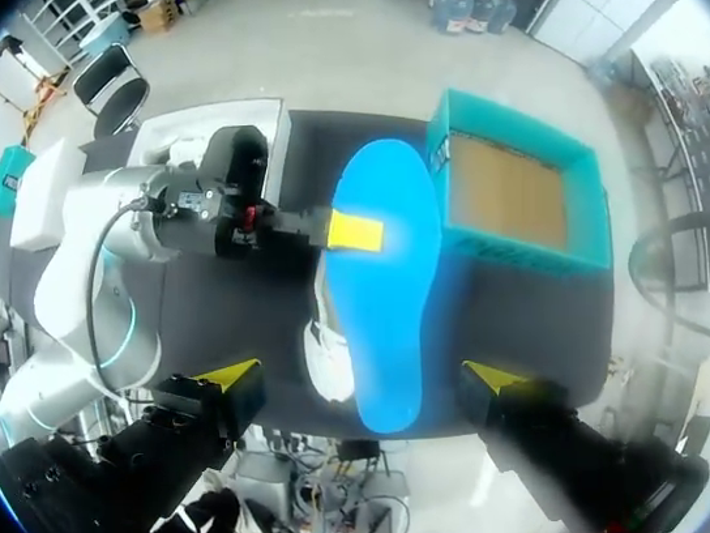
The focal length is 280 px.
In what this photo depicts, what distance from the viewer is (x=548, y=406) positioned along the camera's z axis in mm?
60

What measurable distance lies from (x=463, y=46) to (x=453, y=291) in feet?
6.87

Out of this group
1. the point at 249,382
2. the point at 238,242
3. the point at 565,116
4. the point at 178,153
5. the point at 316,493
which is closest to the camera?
the point at 249,382

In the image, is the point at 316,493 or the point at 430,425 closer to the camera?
the point at 430,425

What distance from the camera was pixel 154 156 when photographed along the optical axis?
1.440 ft

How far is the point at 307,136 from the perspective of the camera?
55.6 cm

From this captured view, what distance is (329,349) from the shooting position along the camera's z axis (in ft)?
1.35

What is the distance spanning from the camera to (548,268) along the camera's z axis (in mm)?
499

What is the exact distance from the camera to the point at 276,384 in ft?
1.64

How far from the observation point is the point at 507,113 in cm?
43.0

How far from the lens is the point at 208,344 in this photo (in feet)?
1.65

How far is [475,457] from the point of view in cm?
117.4

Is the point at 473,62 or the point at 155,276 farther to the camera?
the point at 473,62

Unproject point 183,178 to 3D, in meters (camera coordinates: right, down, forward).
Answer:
(-0.138, -0.070, 0.182)

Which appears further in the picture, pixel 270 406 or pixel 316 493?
pixel 316 493

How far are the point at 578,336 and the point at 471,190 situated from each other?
0.48 m

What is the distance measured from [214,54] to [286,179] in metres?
1.89

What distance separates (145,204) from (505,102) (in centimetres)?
206.2

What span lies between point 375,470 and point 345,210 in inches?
51.53

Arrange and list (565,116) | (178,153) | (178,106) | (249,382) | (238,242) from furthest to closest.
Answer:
(565,116) > (178,106) > (178,153) > (238,242) > (249,382)

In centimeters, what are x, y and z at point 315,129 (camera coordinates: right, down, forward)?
(-9.1, -30.3, 55.8)

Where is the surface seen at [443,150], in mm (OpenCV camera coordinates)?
(145, -192, 412)

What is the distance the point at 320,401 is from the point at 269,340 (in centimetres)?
15.8
